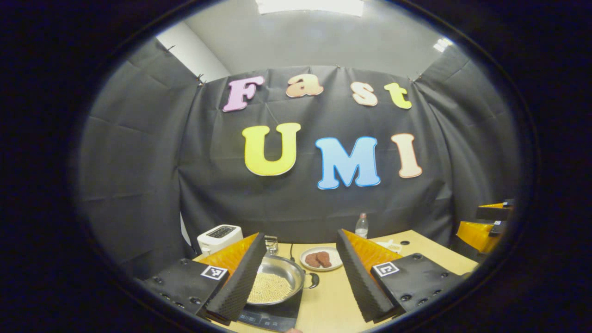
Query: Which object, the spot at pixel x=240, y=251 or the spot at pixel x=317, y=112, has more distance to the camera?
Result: The spot at pixel x=317, y=112.
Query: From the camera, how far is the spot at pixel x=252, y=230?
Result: About 77.4 cm.
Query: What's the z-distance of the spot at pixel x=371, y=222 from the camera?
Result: About 74.0 cm.
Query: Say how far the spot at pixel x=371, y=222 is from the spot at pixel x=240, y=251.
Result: About 85.7 cm.
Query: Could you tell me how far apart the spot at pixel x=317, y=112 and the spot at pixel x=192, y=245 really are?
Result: About 139.1 cm.
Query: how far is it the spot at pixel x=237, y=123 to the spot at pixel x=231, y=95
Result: About 31.1 cm.
